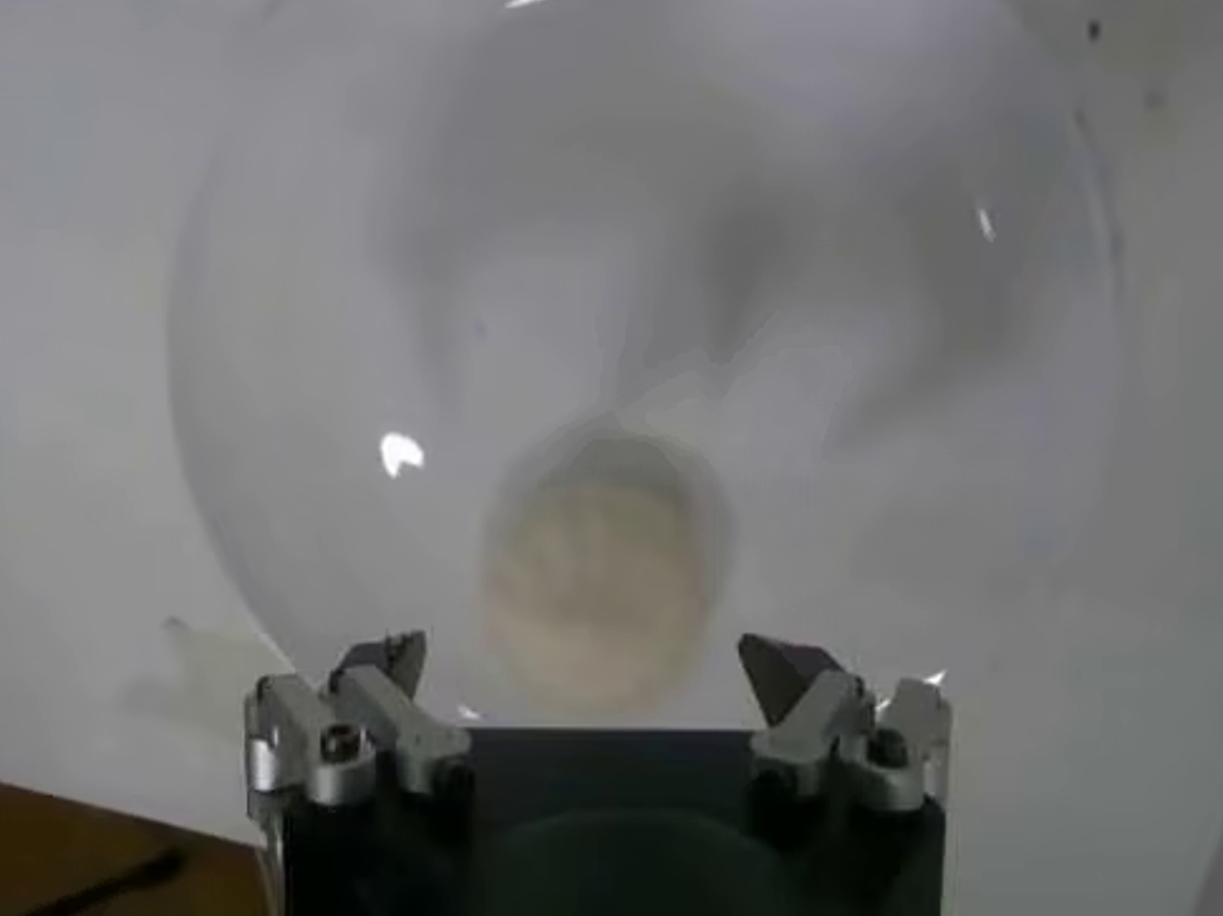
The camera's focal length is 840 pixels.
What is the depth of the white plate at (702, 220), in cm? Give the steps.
Actual size ≈ 31.6 cm
Edge pixels: (172, 357), (1118, 357)
Size in pixels = 1118 - 172 = 946 px
Distance = focal length * actual size / size in pixels = 840 * 31.6 / 946 = 28.1 cm
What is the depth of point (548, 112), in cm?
27.9
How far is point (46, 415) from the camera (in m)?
0.31
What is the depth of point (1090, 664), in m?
0.31
